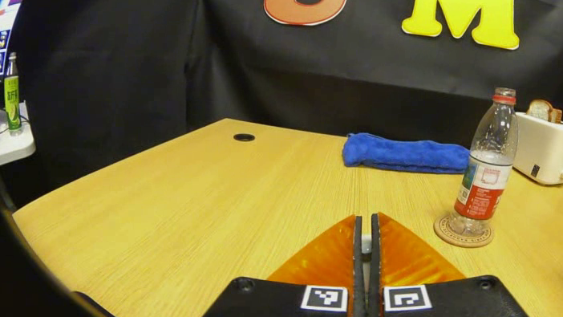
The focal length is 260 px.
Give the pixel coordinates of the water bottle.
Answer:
[484,172]

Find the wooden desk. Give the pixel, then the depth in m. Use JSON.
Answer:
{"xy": [180, 204], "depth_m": 0.347}

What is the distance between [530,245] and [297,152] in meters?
0.497

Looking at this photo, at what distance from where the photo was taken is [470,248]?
24.1cm

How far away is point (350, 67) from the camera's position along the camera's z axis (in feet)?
2.066

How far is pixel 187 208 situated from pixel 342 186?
25.6 centimetres

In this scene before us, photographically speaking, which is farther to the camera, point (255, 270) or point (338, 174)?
point (338, 174)

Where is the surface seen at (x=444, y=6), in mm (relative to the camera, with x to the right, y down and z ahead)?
(406, -458, 460)

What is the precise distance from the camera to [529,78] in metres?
0.403

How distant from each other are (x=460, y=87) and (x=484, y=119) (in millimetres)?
403

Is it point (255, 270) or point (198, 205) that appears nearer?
point (255, 270)

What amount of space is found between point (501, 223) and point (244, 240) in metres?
0.359

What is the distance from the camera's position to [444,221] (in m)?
0.300

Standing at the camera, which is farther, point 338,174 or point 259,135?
point 259,135

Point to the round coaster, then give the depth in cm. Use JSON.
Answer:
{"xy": [464, 241], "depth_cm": 25.1}

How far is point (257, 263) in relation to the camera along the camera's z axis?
0.838 feet

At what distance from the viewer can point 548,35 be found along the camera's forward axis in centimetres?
32.0

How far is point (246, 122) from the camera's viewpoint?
0.790 meters

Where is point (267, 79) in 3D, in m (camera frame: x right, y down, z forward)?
(-0.052, -0.267, 0.750)

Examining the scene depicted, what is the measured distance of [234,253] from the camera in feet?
0.883
